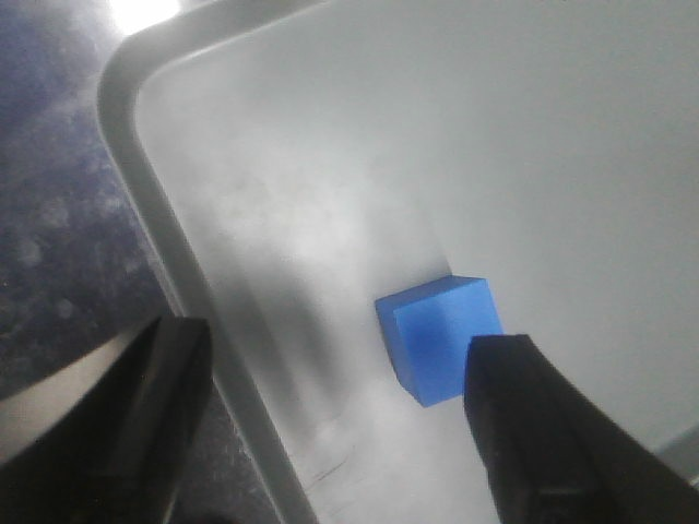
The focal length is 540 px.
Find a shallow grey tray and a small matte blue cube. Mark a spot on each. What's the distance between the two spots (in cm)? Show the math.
Shallow grey tray: at (326, 157), depth: about 21.9 cm
Small matte blue cube: at (430, 321), depth: about 19.2 cm
Gap across the image: about 7.3 cm
Depth gap = 21.9 - 19.2 = 2.7 cm
Distance = sqrt(gap across the image^2 + depth gap^2) = sqrt(7.3^2 + 2.7^2) = 7.8 cm
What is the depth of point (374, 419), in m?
0.217
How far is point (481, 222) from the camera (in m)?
0.229
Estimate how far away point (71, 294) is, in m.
0.201
